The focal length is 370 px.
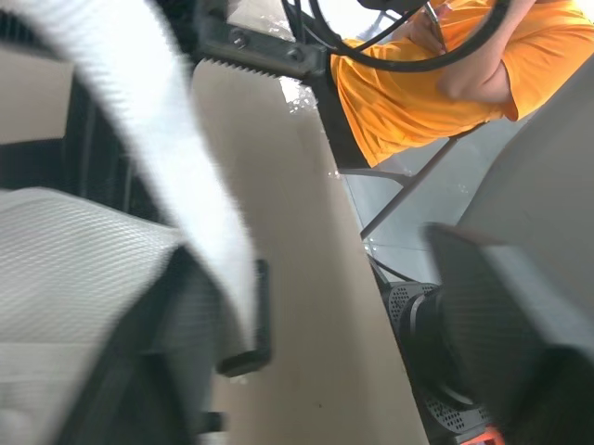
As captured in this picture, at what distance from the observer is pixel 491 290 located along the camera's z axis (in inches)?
2.78

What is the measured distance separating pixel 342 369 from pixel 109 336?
13.1 centimetres

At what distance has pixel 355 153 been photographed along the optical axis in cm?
95.1

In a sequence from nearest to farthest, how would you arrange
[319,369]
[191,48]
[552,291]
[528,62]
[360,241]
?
1. [552,291]
2. [191,48]
3. [319,369]
4. [360,241]
5. [528,62]

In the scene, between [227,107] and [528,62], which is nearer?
[227,107]

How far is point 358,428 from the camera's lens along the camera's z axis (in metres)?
0.158

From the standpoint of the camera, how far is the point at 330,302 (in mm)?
192

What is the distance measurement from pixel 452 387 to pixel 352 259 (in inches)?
6.06

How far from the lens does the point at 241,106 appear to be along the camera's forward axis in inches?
10.13

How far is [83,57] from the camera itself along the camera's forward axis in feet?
0.259

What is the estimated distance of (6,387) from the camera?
8.5 cm

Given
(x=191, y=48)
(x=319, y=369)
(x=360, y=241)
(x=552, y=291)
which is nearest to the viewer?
(x=552, y=291)

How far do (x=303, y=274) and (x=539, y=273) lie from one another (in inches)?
5.33

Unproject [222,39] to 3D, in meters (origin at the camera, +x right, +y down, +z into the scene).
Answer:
(-0.024, -0.056, 0.115)

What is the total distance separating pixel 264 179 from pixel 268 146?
31 mm

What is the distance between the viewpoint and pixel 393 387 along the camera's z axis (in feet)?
0.590

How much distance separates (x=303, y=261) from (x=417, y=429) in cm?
9.8

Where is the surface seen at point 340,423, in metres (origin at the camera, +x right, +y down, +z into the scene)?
(0.017, 0.088, 0.155)

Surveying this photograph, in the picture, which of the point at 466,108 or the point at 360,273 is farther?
the point at 466,108

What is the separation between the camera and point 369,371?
0.179 metres

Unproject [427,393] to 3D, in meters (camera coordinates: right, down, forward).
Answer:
(0.102, 0.140, 0.290)

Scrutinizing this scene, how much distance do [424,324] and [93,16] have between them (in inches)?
11.87

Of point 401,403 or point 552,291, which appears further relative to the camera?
point 401,403
